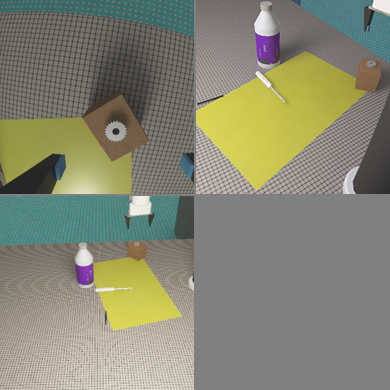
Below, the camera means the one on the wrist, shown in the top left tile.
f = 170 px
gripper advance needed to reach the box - 8.1 cm.
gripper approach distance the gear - 7.2 cm.
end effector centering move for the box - Left by 0.9 cm, then up by 1.4 cm.
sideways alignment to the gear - Left by 0.6 cm.
